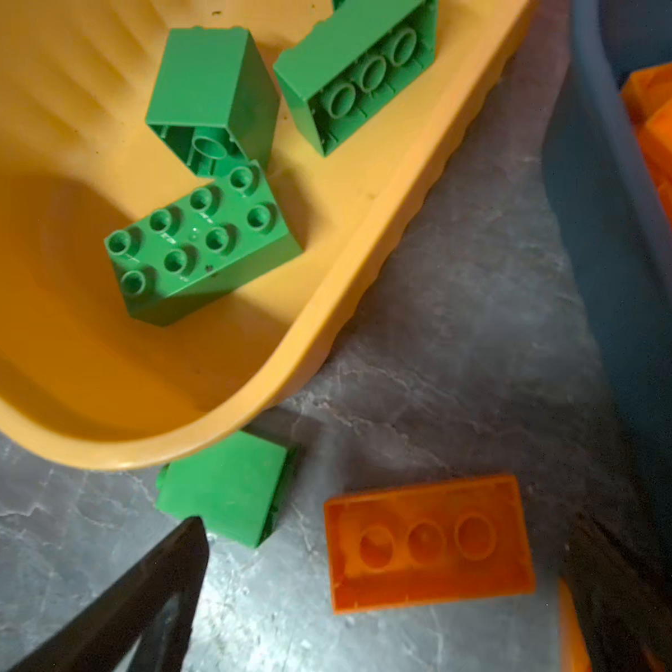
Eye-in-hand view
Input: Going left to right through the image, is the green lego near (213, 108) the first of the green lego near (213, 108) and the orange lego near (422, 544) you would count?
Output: Yes.
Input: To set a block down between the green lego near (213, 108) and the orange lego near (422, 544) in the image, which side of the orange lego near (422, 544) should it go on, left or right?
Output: Left.
